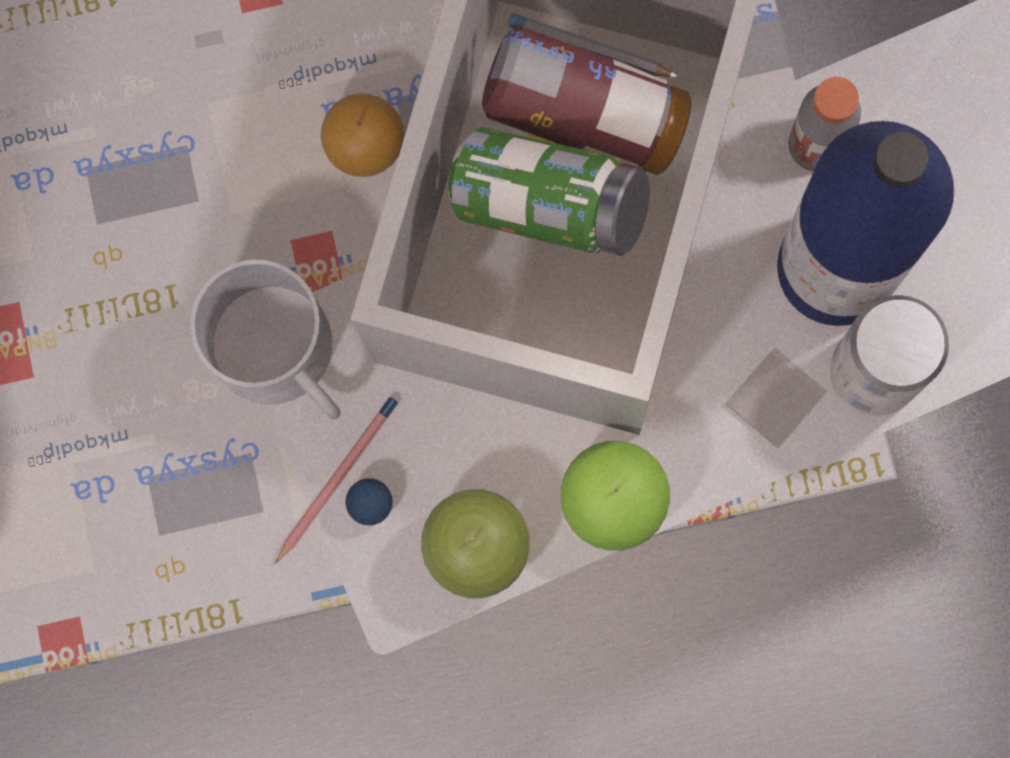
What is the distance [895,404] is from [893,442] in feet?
2.497

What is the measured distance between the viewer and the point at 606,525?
1474 mm

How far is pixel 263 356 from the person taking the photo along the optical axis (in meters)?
1.561

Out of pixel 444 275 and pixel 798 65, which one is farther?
pixel 798 65

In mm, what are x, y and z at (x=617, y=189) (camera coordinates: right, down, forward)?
(73, -121, 1377)

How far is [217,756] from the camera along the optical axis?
220.2cm

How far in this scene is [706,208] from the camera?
157.2 centimetres

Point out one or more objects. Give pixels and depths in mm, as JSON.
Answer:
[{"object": "mug", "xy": [263, 334], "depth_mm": 1564}, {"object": "ball", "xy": [369, 501], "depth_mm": 1512}]

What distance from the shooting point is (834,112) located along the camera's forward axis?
1.459 m

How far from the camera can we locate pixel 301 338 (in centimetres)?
156.2

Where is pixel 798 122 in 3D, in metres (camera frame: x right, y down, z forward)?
(0.206, -0.180, 1.509)

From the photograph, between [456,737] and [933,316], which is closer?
[933,316]

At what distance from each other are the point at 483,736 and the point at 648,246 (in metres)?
0.793

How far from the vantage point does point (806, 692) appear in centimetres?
219.4

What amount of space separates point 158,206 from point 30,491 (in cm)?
22.8

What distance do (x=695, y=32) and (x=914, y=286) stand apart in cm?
24.3

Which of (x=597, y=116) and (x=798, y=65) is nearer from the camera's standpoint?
(x=597, y=116)

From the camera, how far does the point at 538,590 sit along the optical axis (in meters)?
2.218
